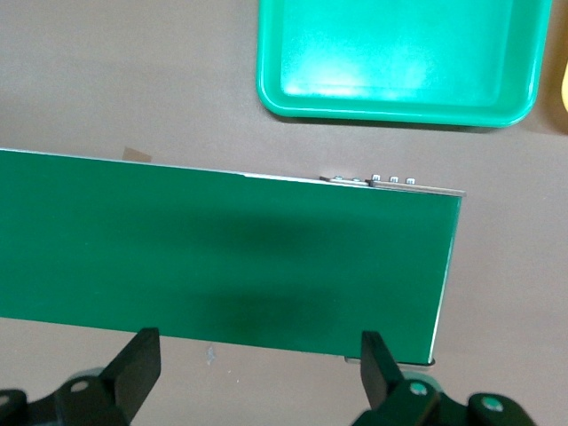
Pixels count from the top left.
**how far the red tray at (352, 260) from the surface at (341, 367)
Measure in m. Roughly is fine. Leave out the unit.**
No red tray visible.

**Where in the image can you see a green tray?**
(399, 62)

